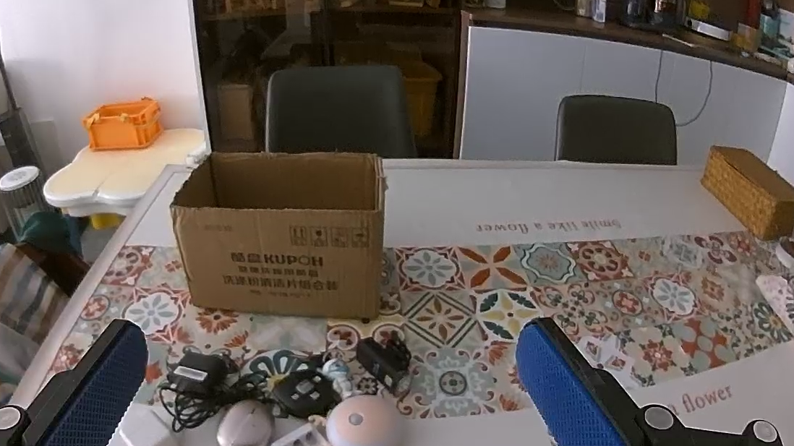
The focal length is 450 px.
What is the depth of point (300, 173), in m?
0.587
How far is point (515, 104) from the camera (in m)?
1.270
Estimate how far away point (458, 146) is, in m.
1.395
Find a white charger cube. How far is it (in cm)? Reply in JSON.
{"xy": [150, 439], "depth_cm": 34.3}
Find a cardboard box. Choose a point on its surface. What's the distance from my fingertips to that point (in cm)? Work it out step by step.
Where the fingertips would meet: at (335, 318), depth ≈ 12.9 cm
Cardboard box: at (274, 234), depth ≈ 46.3 cm
Forward = object depth - fingertip depth = 46.3 - 12.9 = 33.4 cm
Right of the fingertips ≈ -6.1 cm
Down from the fingertips ≈ 0.4 cm
Straight-line distance = √(forward² + right² + down²) = √(33.4² + (-6.1)² + 0.4²) = 34.0 cm
